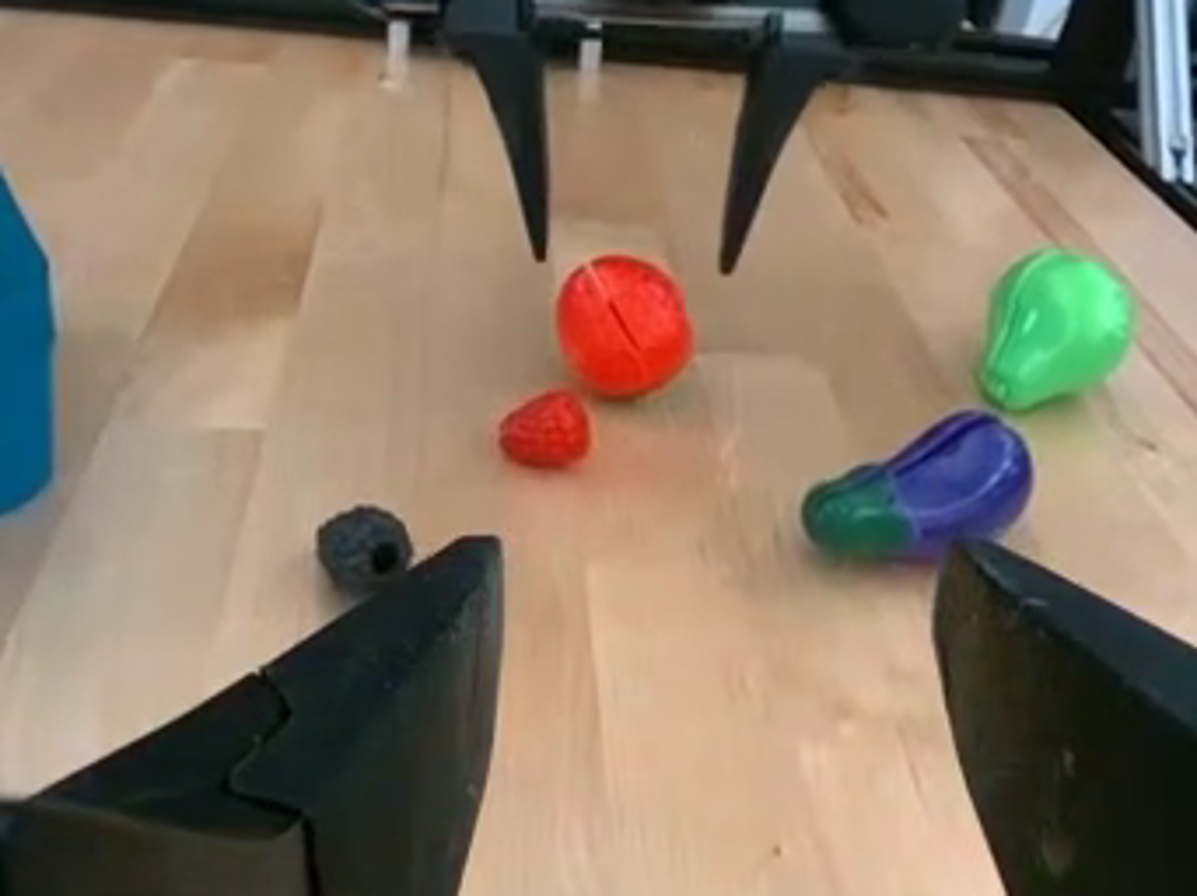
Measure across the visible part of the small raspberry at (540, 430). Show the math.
Real span ≈ 2.7 cm
Edges: (498, 430), (589, 430)
Span in the image = 589 - 498 = 91 px
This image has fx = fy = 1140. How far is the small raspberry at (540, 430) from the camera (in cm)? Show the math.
Depth = focal length × real span / span in the image = 1140 × 2.7 / 91 = 33.8 cm
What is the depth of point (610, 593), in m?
0.303
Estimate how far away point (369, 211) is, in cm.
46.2
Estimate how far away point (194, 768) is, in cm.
6.1
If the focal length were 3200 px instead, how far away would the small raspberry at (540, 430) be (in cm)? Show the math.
Depth = focal length × real span / span in the image = 3200 × 2.7 / 91 = 94.9 cm
